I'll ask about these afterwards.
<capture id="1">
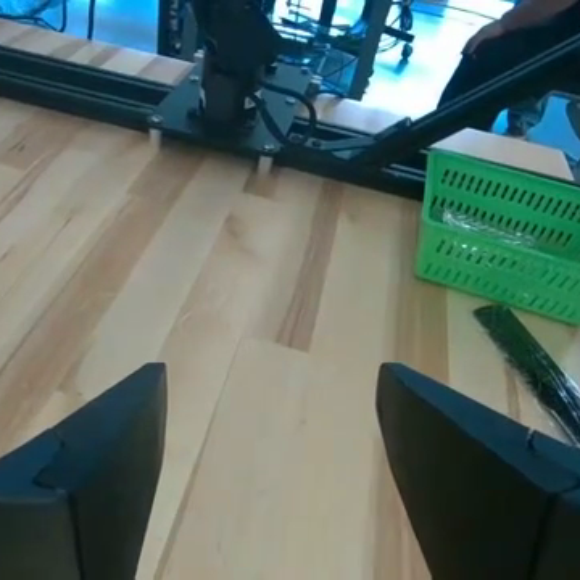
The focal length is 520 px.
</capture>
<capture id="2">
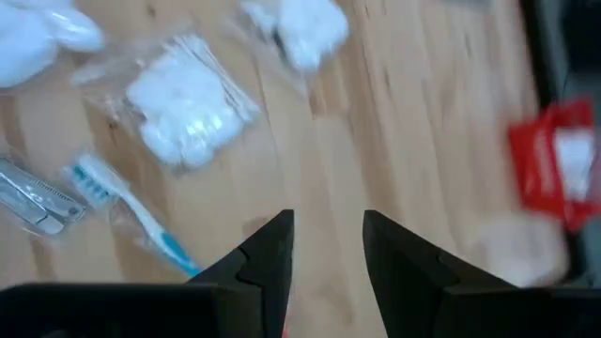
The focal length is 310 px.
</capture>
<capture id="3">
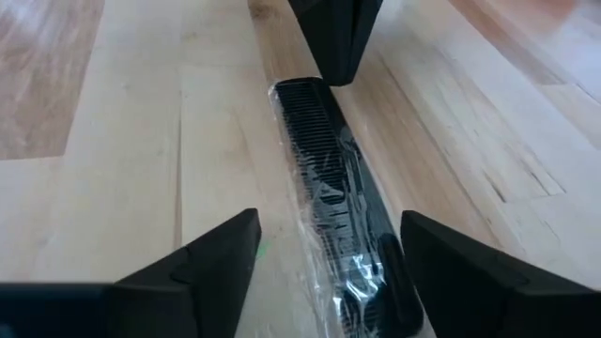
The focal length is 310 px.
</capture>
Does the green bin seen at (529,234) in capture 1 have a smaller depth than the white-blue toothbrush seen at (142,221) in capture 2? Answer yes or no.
No
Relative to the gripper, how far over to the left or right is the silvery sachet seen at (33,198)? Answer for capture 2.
18 centimeters to the left
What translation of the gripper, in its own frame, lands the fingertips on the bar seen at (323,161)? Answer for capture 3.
0 centimeters to the left, 1 centimeter up, 4 centimeters forward
